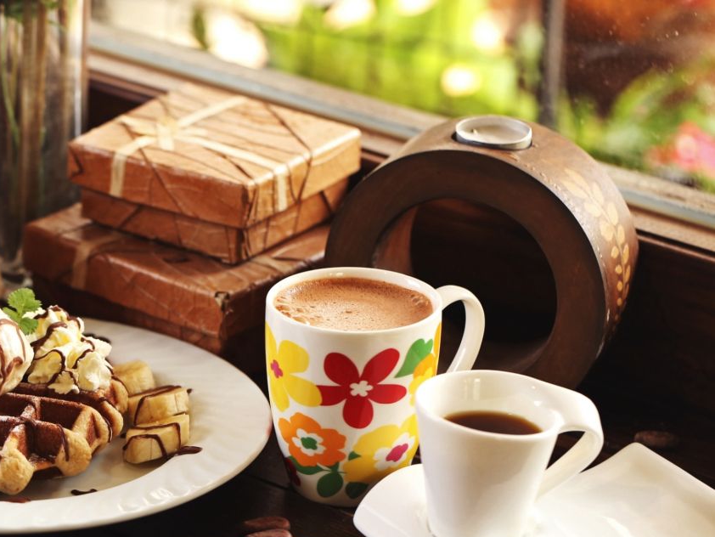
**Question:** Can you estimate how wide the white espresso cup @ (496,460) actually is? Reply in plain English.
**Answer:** The real width of the white espresso cup @ (496,460) is roughly 8.6 cm.

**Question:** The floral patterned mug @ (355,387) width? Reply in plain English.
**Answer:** The floral patterned mug @ (355,387) measures 11.5 cm across.

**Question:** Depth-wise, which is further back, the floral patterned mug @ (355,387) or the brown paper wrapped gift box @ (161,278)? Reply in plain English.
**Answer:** Of the two, the floral patterned mug @ (355,387) and the brown paper wrapped gift box @ (161,278), the farther is the brown paper wrapped gift box.

